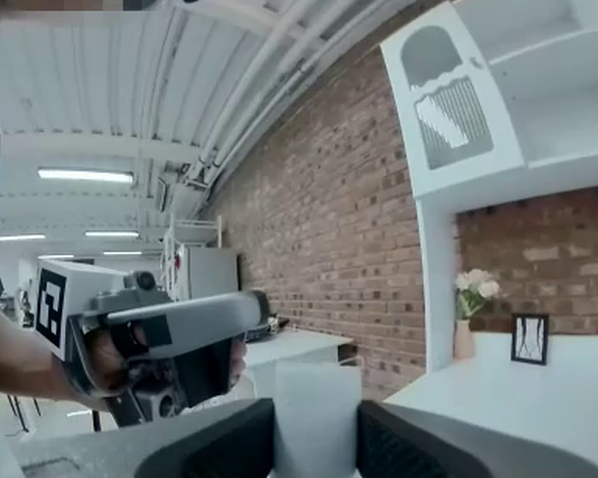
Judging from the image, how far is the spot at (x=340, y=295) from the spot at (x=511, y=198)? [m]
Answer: 0.99 meters.
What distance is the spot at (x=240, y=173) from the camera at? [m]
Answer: 2.90 meters.
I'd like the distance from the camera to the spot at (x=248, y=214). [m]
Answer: 2.58 meters.
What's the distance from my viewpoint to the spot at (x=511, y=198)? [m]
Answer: 0.62 meters.
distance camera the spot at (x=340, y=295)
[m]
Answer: 1.36 meters.
